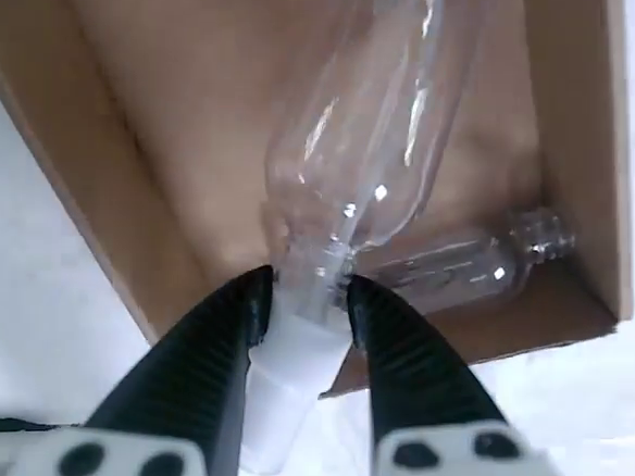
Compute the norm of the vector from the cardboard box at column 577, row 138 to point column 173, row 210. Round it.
15 cm

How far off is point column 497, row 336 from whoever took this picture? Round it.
18 cm

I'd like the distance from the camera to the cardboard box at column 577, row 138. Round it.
15 cm

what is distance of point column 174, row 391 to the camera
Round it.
9 cm

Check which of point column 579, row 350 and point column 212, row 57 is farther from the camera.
point column 579, row 350

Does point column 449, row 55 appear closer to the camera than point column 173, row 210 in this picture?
yes

